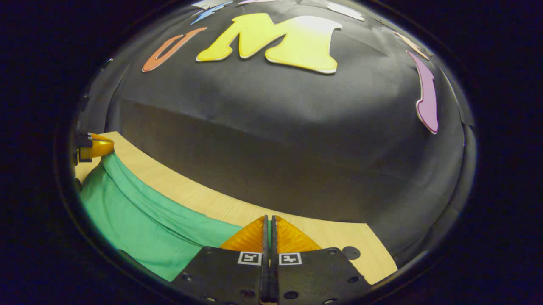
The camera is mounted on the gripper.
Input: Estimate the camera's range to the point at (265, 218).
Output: 12.8 cm
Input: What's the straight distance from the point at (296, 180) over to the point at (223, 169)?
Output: 15.2 cm
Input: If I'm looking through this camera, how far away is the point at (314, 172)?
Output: 24.9 cm
